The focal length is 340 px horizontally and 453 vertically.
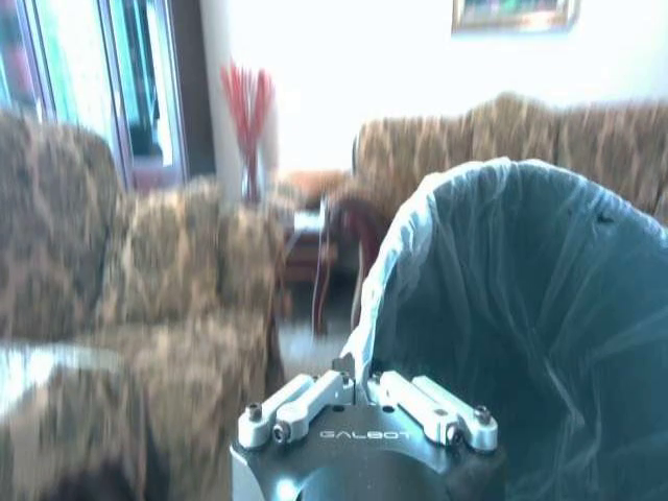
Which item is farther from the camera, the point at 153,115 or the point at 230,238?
the point at 153,115

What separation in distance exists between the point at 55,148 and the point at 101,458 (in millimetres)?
1029

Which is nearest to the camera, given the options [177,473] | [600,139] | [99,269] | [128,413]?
[128,413]

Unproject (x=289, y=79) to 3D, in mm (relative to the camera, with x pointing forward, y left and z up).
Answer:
(2571, 362, 986)

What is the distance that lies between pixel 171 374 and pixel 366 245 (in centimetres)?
110.9

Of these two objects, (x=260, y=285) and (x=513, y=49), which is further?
(x=513, y=49)

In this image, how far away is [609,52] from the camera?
89.80 inches

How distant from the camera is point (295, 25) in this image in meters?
2.496

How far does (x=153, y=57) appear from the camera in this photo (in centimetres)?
229.3

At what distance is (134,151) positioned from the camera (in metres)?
2.418

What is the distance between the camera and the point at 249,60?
258.1cm

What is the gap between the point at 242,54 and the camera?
2.581m

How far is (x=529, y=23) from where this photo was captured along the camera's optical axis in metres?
2.300

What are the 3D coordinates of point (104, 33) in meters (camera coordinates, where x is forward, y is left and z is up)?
(2.246, 1.549, 1.093)

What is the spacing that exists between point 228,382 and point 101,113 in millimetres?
2282

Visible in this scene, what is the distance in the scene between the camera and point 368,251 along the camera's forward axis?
1755 mm

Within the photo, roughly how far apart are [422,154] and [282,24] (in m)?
1.277

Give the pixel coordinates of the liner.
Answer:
[419, 236]
